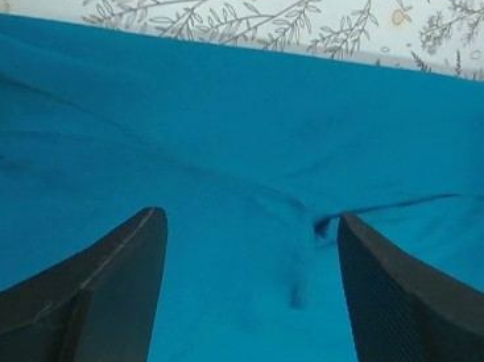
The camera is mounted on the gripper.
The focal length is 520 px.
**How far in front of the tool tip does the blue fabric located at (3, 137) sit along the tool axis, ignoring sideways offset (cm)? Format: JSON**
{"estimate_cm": 4.3}

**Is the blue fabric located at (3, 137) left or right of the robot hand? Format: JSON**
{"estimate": "left"}

